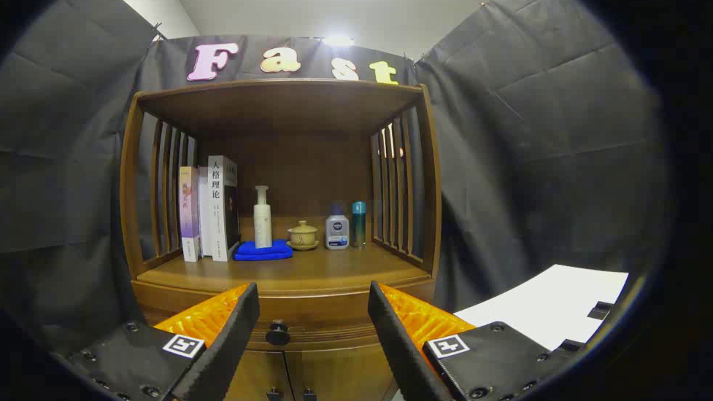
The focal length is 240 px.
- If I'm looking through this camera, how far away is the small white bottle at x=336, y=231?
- approximately 61 cm
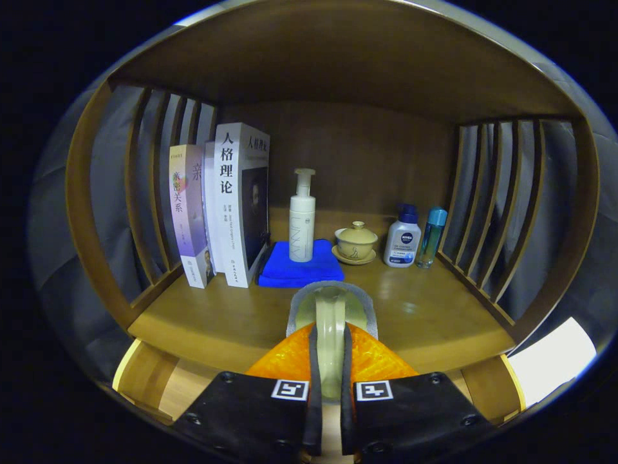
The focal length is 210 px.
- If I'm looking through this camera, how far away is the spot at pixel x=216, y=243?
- approximately 30 cm
